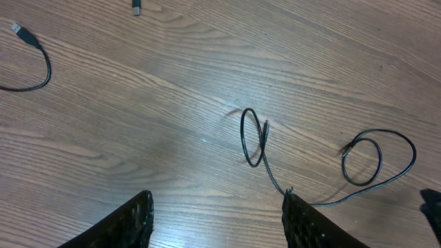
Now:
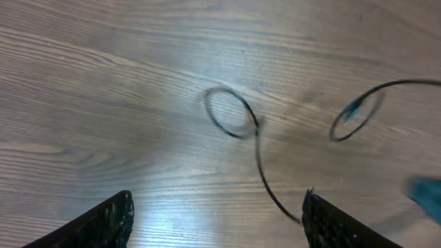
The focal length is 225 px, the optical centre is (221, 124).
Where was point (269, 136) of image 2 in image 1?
[287, 167]
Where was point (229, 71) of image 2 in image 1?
[256, 103]
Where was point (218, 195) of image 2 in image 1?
[232, 220]
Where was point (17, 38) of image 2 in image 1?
[83, 56]
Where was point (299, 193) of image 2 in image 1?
hidden
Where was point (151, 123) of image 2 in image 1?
[180, 141]
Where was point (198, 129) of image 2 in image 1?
[221, 152]
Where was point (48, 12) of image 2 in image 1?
[111, 37]
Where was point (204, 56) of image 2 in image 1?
[235, 86]
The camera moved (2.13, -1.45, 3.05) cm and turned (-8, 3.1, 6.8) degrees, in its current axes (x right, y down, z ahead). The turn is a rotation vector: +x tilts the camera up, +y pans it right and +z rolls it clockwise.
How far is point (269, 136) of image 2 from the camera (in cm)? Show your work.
In image 1: (287, 167)
Lens distortion: small
Corrected for the turn = (287, 167) rotated by (8, -3.1, -6.8) degrees = (276, 128)
Shift in y = 128 - 136 = -8 px, too small to triangulate
Estimated depth: about 42.5 cm
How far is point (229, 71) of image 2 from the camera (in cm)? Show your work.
In image 1: (256, 103)
Lens distortion: small
Corrected for the turn = (256, 103) rotated by (8, -3.1, -6.8) degrees = (240, 68)
Shift in x = 240 - 229 = 11 px
Pixels from centre = 240 - 221 = 19 px
Depth = (focal length * move right - pixels from centre * move ahead) / shift = (225 * 2.13 - 19 * 3.05) / 11 = (479.25 - 57.95) / 11 = 421.3 / 11 = 38.3 cm
